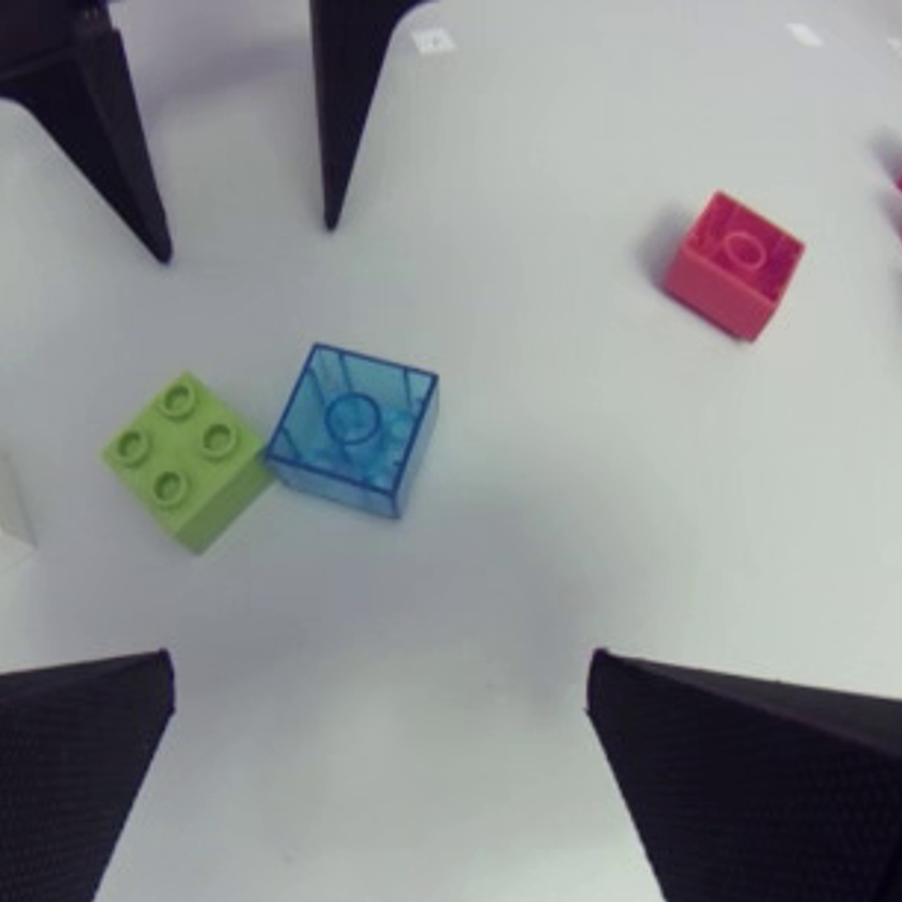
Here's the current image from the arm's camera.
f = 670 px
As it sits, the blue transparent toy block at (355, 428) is 2.5 cm tall.
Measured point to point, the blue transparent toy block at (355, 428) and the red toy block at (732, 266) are 11.5 cm apart.
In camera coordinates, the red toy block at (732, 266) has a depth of 16.2 cm.
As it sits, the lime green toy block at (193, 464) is 2.2 cm tall.
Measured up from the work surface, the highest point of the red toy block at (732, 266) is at 2.3 cm.
